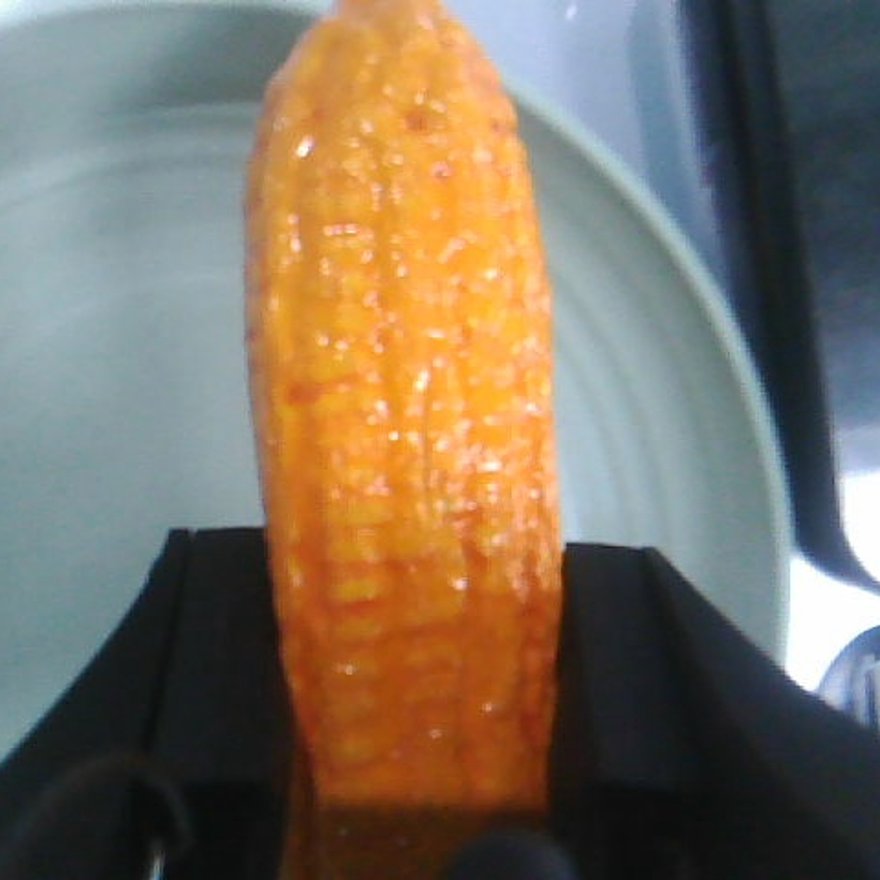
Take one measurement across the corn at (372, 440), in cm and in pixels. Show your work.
Real span: about 3.2 cm
Edge pixels: (257, 445), (554, 433)
Apparent span = sqrt((554 - 257)^2 + (445 - 433)^2) = 297 px
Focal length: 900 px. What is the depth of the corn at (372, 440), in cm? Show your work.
Depth = focal length * real span / apparent span = 900 * 3.2 / 297 = 9.7 cm
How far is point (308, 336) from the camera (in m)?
0.09
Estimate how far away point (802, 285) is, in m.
0.16
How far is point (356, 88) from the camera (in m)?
0.10
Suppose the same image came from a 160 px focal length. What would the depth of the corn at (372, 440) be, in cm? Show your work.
Depth = focal length * real span / apparent span = 160 * 3.2 / 297 = 1.7 cm
